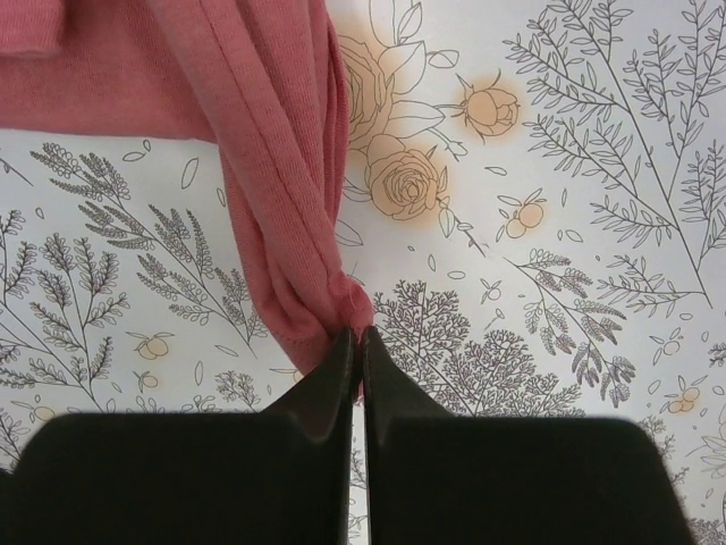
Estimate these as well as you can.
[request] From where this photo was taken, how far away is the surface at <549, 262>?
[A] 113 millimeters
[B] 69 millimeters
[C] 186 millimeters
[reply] C
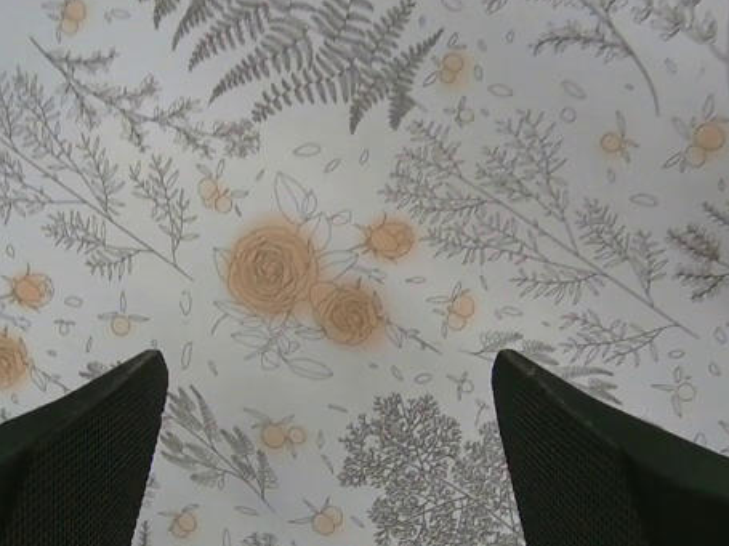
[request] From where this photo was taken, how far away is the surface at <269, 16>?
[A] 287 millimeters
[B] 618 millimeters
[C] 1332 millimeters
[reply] A
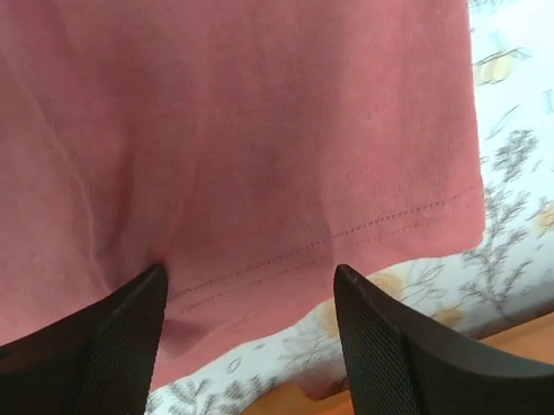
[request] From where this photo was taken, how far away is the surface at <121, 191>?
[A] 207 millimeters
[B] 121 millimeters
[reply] B
